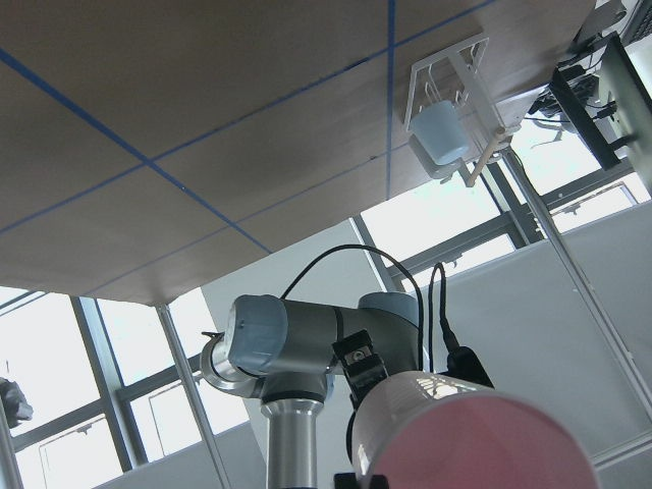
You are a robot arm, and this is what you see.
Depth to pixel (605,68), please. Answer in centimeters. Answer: 104.5 centimeters.
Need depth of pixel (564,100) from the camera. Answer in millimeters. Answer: 1195 millimeters.
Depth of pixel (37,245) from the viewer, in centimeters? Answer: 79.1 centimeters.
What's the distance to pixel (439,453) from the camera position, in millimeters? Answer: 238 millimeters.
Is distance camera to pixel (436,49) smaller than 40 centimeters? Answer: No.
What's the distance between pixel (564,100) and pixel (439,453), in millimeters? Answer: 1200 millimeters.
